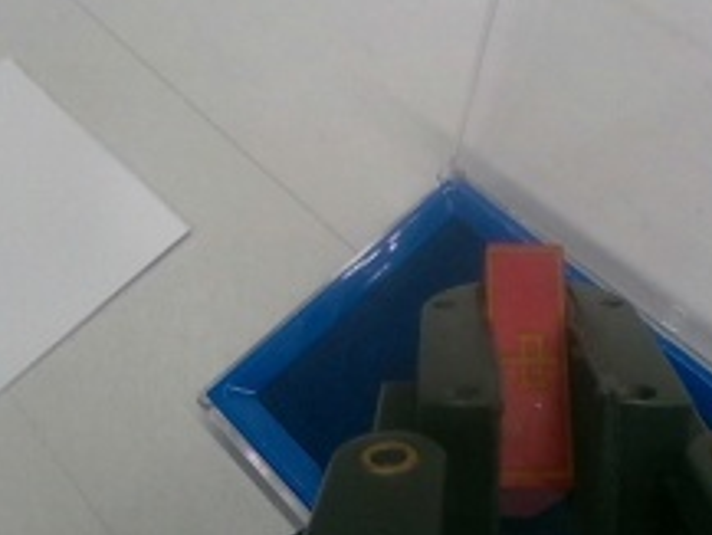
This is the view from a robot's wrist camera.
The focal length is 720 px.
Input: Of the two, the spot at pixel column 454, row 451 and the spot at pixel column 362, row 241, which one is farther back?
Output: the spot at pixel column 362, row 241
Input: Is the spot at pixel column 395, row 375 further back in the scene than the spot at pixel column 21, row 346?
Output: nope
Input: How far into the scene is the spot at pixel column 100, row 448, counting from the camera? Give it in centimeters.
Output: 18.7cm
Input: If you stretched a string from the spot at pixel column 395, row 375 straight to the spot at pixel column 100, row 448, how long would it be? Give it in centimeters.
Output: 7.9cm
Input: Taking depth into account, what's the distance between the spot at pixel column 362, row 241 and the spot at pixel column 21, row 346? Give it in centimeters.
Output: 9.6cm
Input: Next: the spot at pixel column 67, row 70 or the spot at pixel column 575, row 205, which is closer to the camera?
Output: the spot at pixel column 575, row 205
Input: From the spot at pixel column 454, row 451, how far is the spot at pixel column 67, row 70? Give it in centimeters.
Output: 22.6cm
